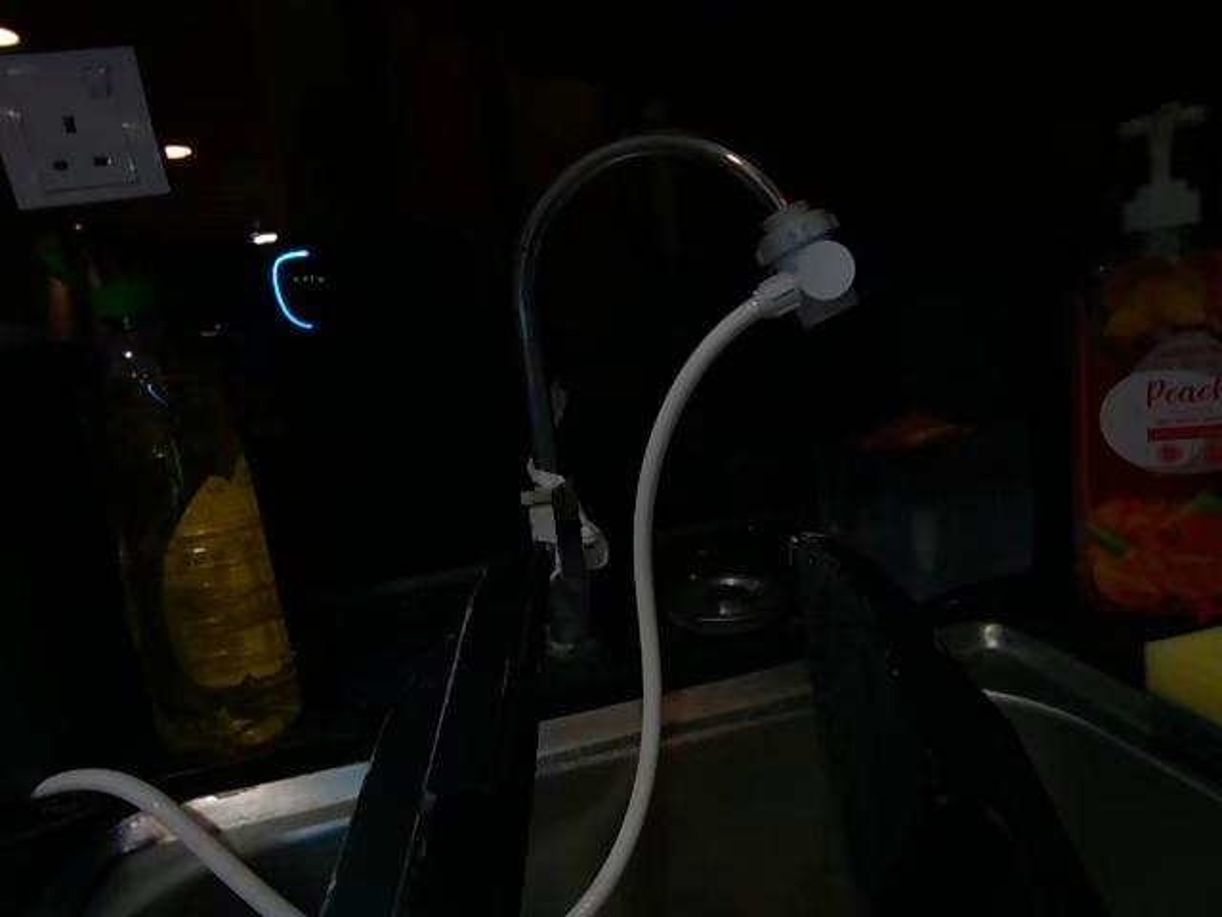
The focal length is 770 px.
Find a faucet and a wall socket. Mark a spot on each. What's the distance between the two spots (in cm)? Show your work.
Faucet: pixel (569, 639), depth: about 46.8 cm
Wall socket: pixel (79, 142), depth: about 43.1 cm
Gap across the image: about 40.2 cm
Depth gap = 46.8 - 43.1 = 3.7 cm
Total distance = sqrt(gap across the image^2 + depth gap^2) = sqrt(40.2^2 + 3.7^2) = 40.4 cm
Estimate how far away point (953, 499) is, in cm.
49.1
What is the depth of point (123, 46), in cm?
43.2
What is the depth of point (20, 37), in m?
0.422
